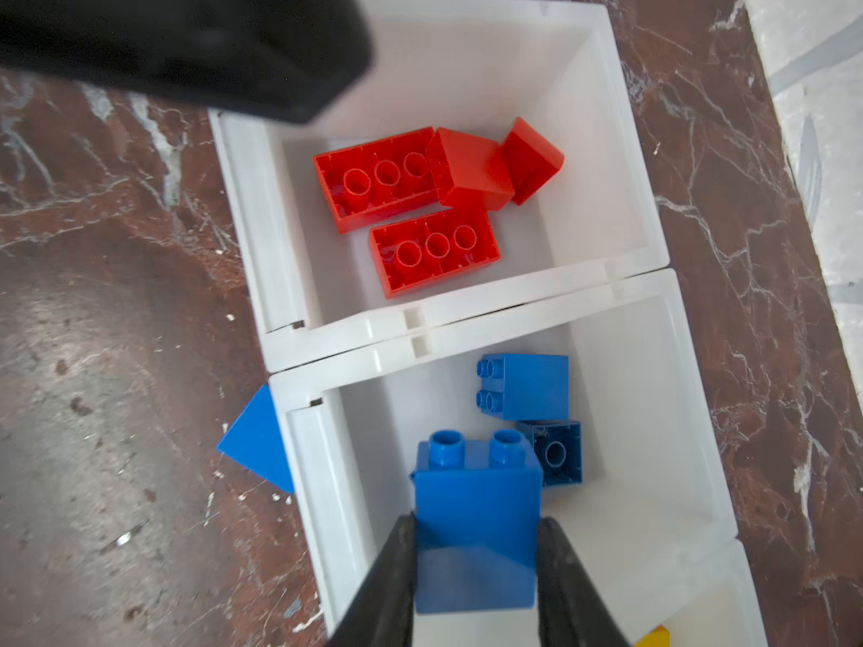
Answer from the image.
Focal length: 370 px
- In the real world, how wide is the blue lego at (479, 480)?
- About 0.030 m, judging by the image.
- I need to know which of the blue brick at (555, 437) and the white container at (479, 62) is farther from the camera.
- I'd go with the blue brick.
